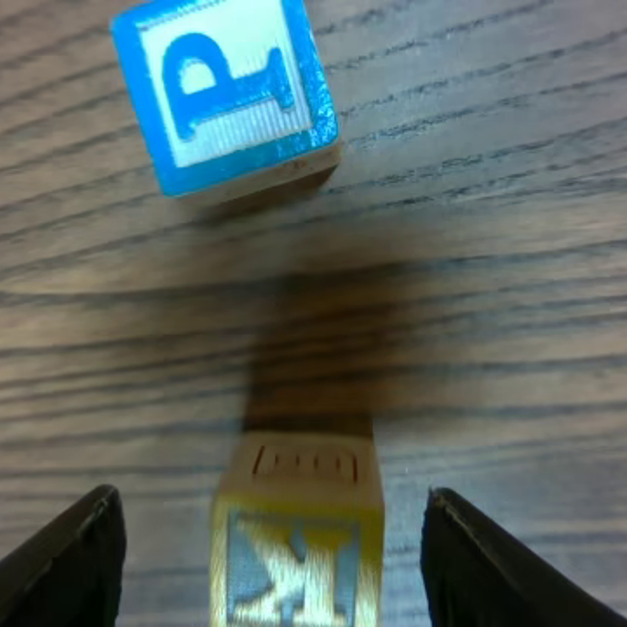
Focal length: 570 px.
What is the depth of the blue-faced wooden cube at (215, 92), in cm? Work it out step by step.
Real size: about 2.9 cm
Edge pixels: (137, 116), (319, 62)
Size in the image = sqrt((319 - 137)^2 + (116 - 62)^2) = 190 px
Distance = focal length * real size / size in the image = 570 * 2.9 / 190 = 8.7 cm
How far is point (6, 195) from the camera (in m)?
0.12
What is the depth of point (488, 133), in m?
0.11
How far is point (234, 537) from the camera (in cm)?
9.6
